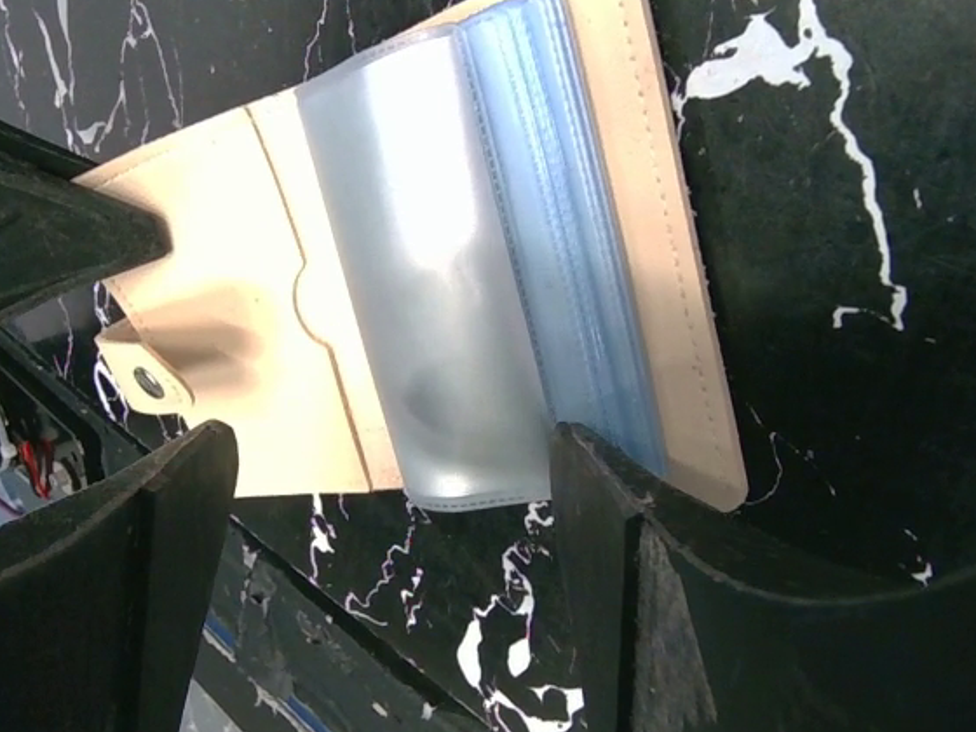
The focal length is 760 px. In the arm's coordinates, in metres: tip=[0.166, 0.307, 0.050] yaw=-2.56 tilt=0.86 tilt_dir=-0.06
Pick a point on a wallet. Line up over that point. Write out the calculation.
Wallet: at (424, 291)
Spot straight below the gripper: (441, 409)
Error right in the image ≈ -0.005 m
Error up in the image ≈ 0.025 m
Image right, in the arm's axes = (cos(yaw), sin(yaw)) = (cos(-2.56), sin(-2.56)) = (-0.836, -0.549)
Image up, in the arm's axes = (-sin(yaw), cos(yaw)) = (0.549, -0.836)
Move = error right × image right + error up × image up = -0.005 × (-0.836, -0.549) + 0.025 × (0.549, -0.836) = (0.018, -0.018) m
New position = tip + move = (0.166, 0.307) + (0.018, -0.018) = (0.184, 0.289) m
Length of the move = √(0.018² + (-0.018)²) = 0.025 m
Lined up before moving (within 0.02 m)? 0.025 ≥ 0.02, so no
